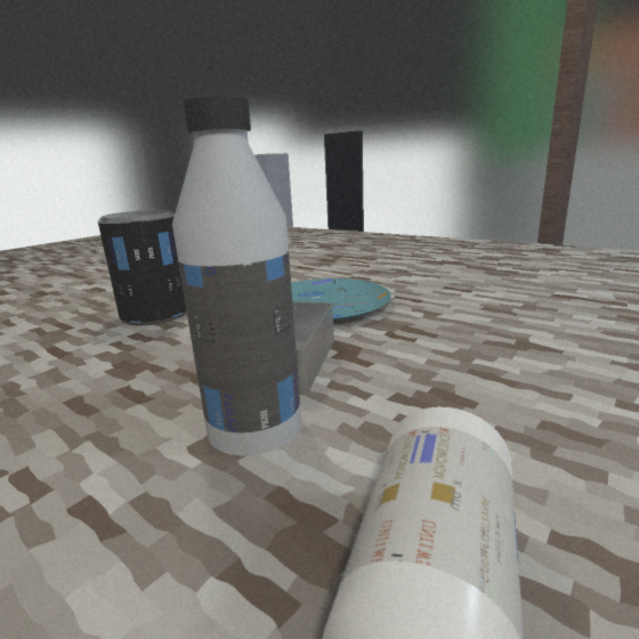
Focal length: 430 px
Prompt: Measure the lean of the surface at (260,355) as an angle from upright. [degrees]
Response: 0

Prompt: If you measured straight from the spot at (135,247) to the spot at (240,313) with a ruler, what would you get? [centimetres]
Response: 25.6

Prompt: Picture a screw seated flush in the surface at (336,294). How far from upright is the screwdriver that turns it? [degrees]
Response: 0

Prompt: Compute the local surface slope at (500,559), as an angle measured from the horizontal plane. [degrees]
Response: 47

